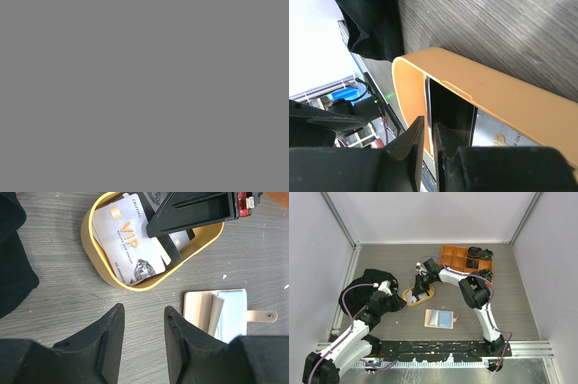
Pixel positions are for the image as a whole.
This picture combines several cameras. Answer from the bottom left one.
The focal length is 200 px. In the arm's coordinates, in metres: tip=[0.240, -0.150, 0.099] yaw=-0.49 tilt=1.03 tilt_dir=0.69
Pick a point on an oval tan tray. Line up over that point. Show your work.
Oval tan tray: at (95, 260)
Spot straight below the gripper: (103, 302)
Offset right in the image ≈ -0.019 m
Offset up in the image ≈ 0.043 m
Image right, in the arm's axes = (cos(yaw), sin(yaw)) = (cos(-0.49), sin(-0.49)) = (0.882, -0.471)
Image up, in the arm's axes = (-sin(yaw), cos(yaw)) = (0.471, 0.882)
Move = offset right × image right + offset up × image up = -0.019 × (0.882, -0.471) + 0.043 × (0.471, 0.882) = (0.003, 0.047) m
New position = tip + move = (0.240, -0.150) + (0.003, 0.047) = (0.243, -0.103) m
Distance to move = √(0.003² + 0.047²) = 0.047 m
Already lined up (within 0.02 m)? 0.047 ≥ 0.02, so no
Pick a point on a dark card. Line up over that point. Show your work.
Dark card: at (167, 248)
Spot straight below the gripper: (103, 302)
Offset right in the image ≈ 0.048 m
Offset up in the image ≈ 0.057 m
Image right, in the arm's axes = (cos(yaw), sin(yaw)) = (cos(-0.49), sin(-0.49)) = (0.882, -0.471)
Image up, in the arm's axes = (-sin(yaw), cos(yaw)) = (0.471, 0.882)
Move = offset right × image right + offset up × image up = 0.048 × (0.882, -0.471) + 0.057 × (0.471, 0.882) = (0.069, 0.028) m
New position = tip + move = (0.240, -0.150) + (0.069, 0.028) = (0.309, -0.122) m
Distance to move = √(0.069² + 0.028²) = 0.074 m
Already lined up (within 0.02 m)? 0.074 ≥ 0.02, so no
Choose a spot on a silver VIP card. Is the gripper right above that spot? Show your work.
Silver VIP card: at (128, 246)
Spot straight below the gripper: (103, 302)
Offset right in the image ≈ 0.010 m
Offset up in the image ≈ 0.058 m
Image right, in the arm's axes = (cos(yaw), sin(yaw)) = (cos(-0.49), sin(-0.49)) = (0.882, -0.471)
Image up, in the arm's axes = (-sin(yaw), cos(yaw)) = (0.471, 0.882)
Move = offset right × image right + offset up × image up = 0.010 × (0.882, -0.471) + 0.058 × (0.471, 0.882) = (0.036, 0.046) m
New position = tip + move = (0.240, -0.150) + (0.036, 0.046) = (0.276, -0.104) m
Distance to move = √(0.036² + 0.046²) = 0.058 m
Lined up (within 0.02 m)? 0.058 ≥ 0.02, so no
